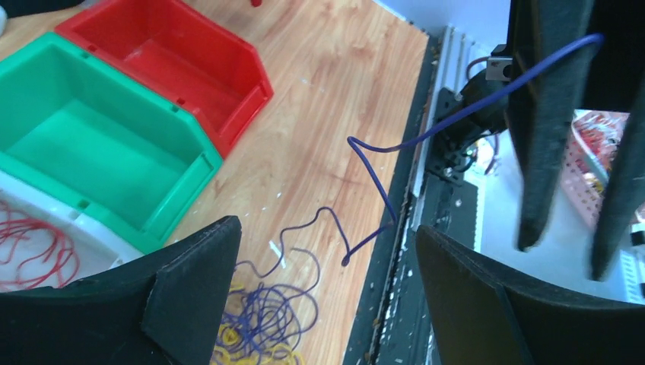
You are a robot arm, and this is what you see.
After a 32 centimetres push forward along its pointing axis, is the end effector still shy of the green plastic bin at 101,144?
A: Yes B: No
B: No
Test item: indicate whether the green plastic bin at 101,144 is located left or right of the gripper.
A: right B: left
B: left
